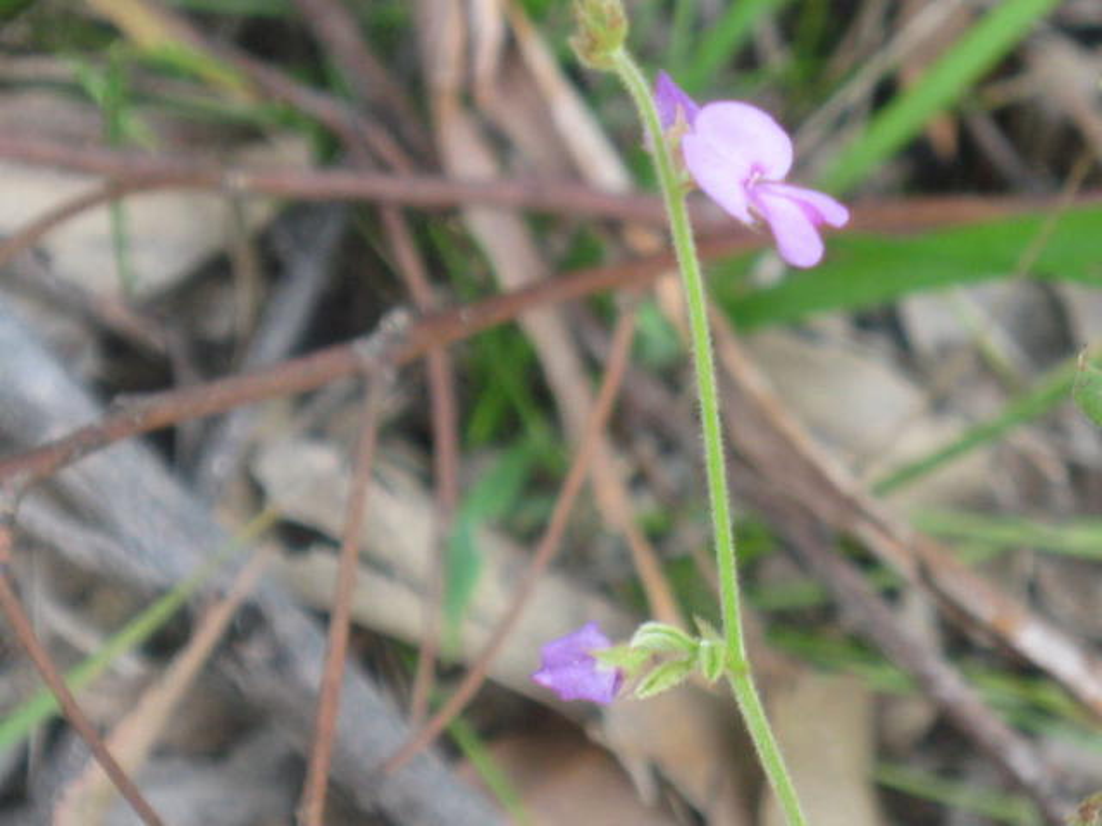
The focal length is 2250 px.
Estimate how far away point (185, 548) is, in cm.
19.4
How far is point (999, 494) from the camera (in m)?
0.254
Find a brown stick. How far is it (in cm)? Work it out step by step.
Pixel: (544, 544)
Edges: (400, 768), (634, 307)
Apparent size = √((634 − 400)² + (768 − 307)²) = 517 px
Physical size ≈ 4.8 cm
Distance from the camera = focal length × physical size ÷ apparent size = 2250 × 4.8 ÷ 517 = 20.9 cm
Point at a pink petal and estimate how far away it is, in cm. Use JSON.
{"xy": [746, 138], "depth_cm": 14.7}
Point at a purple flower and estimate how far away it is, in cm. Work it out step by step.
Pixel: (749, 169)
Edges: (658, 78), (822, 243)
Apparent size = √((822 − 658)² + (243 − 78)²) = 233 px
Physical size ≈ 1.5 cm
Distance from the camera = focal length × physical size ÷ apparent size = 2250 × 1.5 ÷ 233 = 14.5 cm
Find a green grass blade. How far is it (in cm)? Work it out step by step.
Pixel: (987, 429)
Edges: (875, 493), (1075, 374)
Apparent size = √((1075 − 875)² + (493 − 374)²) = 233 px
Physical size ≈ 2.3 cm
Distance from the camera = focal length × physical size ÷ apparent size = 2250 × 2.3 ÷ 233 = 22.2 cm
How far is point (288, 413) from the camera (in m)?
0.232
